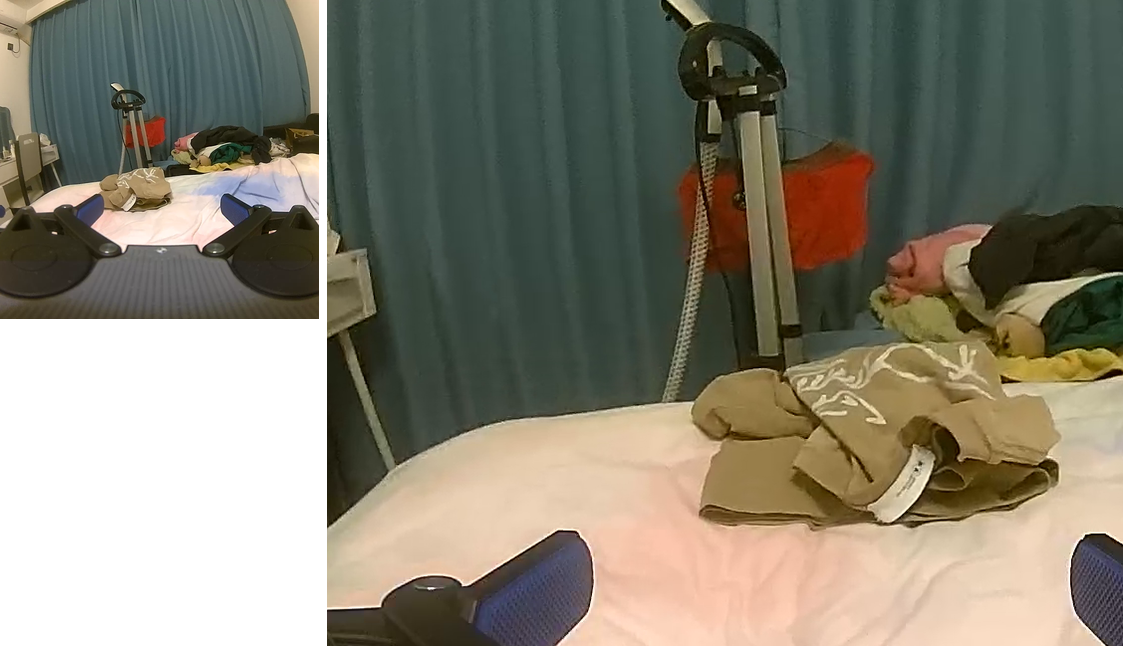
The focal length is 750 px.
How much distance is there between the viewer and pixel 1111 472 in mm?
480

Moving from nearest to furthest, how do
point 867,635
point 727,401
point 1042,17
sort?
point 867,635 → point 727,401 → point 1042,17

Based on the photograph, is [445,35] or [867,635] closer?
[867,635]

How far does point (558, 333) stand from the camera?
5.619 ft

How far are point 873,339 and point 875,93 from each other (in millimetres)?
546

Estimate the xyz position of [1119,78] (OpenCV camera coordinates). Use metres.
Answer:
(0.879, -0.574, 1.459)

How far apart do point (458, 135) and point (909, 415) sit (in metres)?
1.46

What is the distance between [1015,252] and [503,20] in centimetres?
122.6

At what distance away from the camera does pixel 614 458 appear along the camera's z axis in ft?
1.92

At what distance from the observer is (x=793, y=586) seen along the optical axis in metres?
0.42

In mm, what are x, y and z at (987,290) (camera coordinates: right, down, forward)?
(458, -60, 1244)

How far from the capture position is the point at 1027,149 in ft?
5.01

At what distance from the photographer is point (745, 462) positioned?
1.734 ft

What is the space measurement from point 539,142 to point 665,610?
1.40 metres

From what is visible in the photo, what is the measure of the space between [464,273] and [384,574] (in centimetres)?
135.3

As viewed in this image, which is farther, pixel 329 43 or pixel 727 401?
pixel 329 43

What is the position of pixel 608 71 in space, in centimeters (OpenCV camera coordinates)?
(-26.9, -55.4, 157.4)

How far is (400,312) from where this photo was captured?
68.42 inches

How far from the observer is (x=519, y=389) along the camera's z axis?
1.75m

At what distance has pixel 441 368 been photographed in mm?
1759

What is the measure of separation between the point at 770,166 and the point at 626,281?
586mm

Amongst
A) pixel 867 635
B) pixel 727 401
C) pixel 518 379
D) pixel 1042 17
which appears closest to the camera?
pixel 867 635
